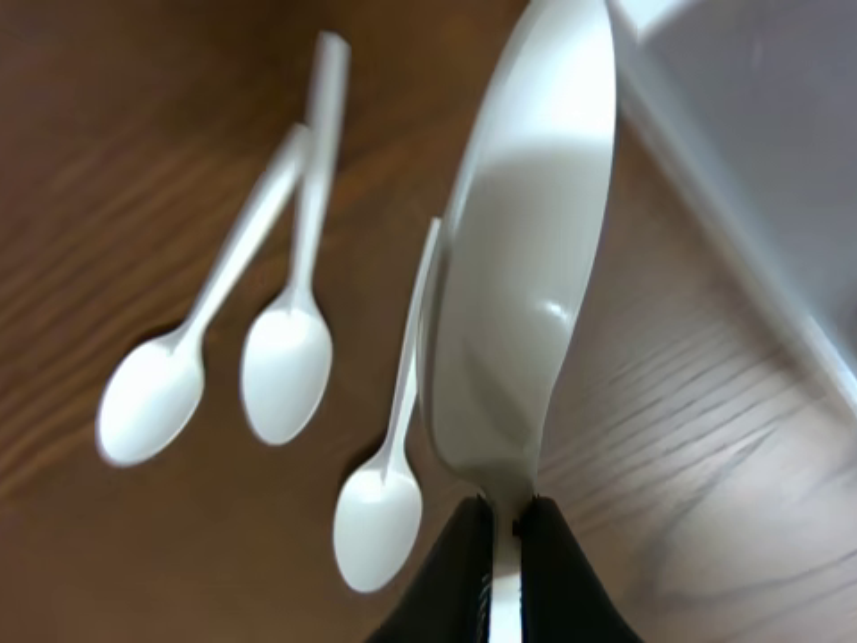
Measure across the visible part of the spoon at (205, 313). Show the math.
Physical size ≈ 15.4 cm
Edge pixels: (108, 459), (301, 171)
Size in the image = √((301 - 108)² + (459 - 171)²) = 347 px
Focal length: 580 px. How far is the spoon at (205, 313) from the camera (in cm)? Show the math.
Depth = focal length × physical size / size in the image = 580 × 15.4 / 347 = 25.7 cm
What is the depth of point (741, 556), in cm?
26.5
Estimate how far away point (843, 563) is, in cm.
26.3
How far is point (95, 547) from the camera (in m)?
0.282
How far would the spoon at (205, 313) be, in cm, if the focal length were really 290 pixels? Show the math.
Depth = focal length × physical size / size in the image = 290 × 15.4 / 347 = 12.9 cm
